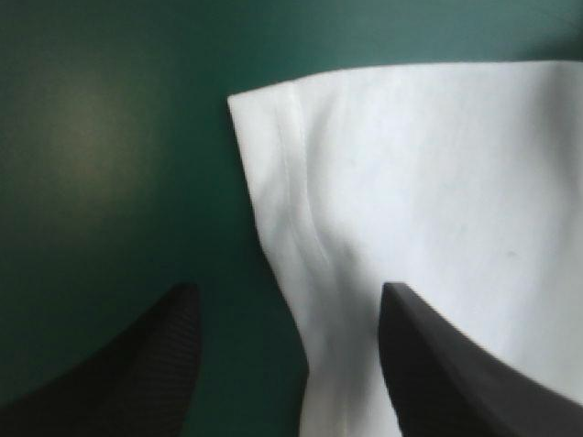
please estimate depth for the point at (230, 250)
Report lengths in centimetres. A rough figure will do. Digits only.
15

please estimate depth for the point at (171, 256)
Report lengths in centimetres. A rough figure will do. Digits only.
15

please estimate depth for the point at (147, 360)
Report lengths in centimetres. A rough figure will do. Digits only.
8

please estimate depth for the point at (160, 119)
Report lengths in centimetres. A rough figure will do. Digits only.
14

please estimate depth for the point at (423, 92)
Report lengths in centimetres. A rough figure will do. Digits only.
13

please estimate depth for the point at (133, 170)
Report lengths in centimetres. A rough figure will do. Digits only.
14

